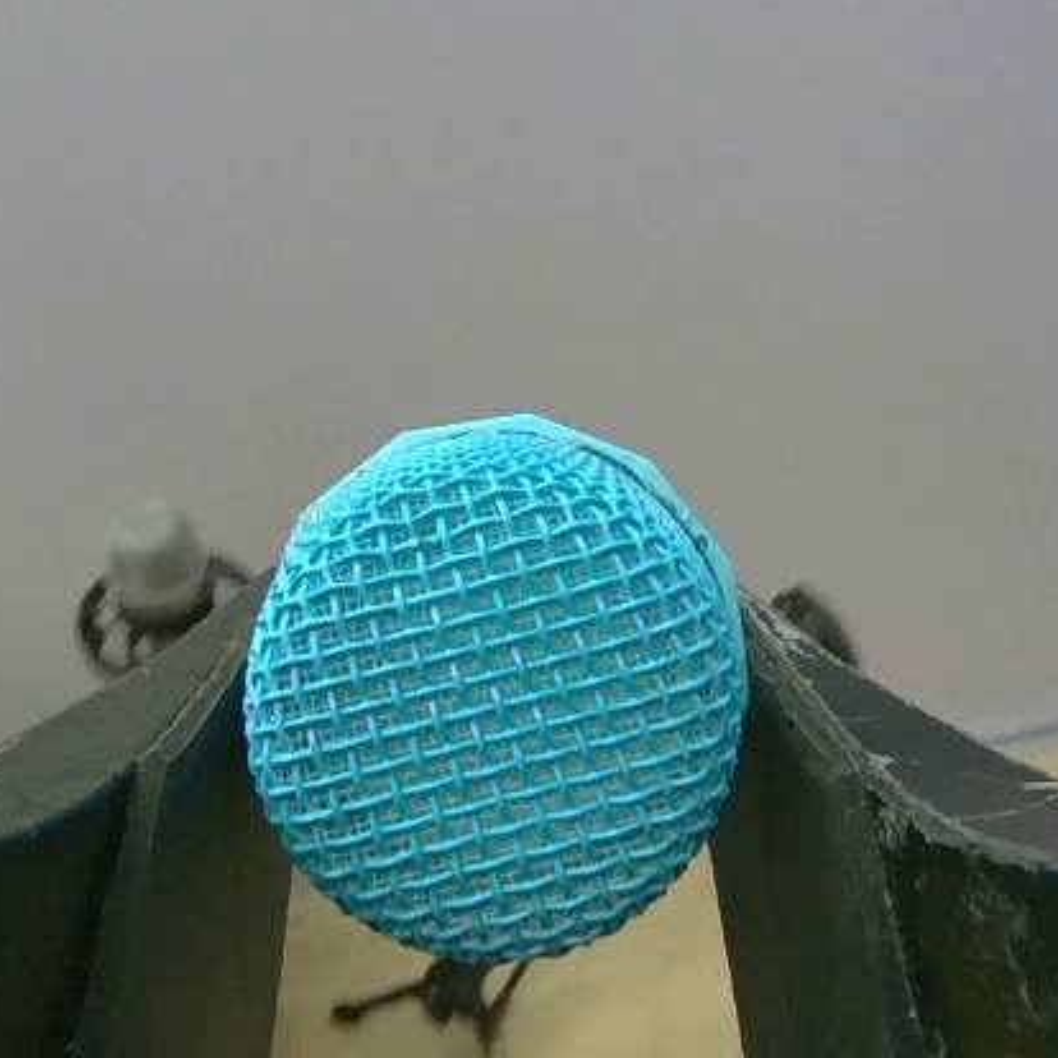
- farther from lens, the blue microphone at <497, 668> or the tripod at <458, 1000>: tripod
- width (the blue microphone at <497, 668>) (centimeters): 4.4
